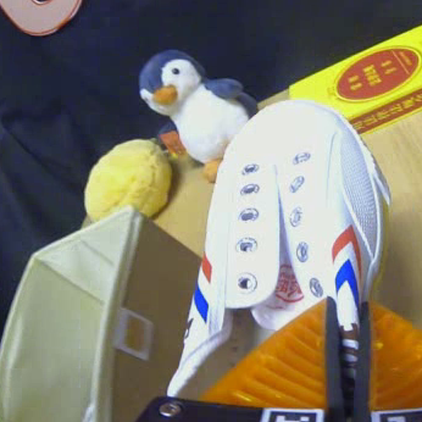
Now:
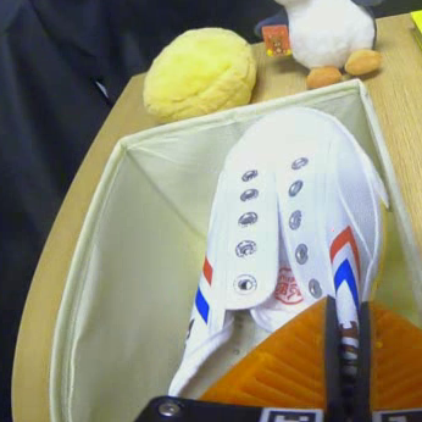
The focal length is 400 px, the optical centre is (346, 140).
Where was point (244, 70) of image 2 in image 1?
[149, 177]
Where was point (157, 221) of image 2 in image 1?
[74, 307]
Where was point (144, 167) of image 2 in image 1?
[55, 270]
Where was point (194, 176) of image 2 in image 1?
[86, 275]
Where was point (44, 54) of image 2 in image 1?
[34, 169]
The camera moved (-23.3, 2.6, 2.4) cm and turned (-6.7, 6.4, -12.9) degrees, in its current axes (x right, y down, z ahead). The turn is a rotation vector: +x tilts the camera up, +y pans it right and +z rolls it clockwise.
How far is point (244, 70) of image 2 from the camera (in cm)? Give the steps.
Same point in image 1: (149, 177)
Lens distortion: too large to triangulate
Depth by eye ≈ 51.0 cm
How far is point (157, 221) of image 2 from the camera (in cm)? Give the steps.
Same point in image 1: (74, 307)
Lens distortion: too large to triangulate
Depth by eye ≈ 29.8 cm
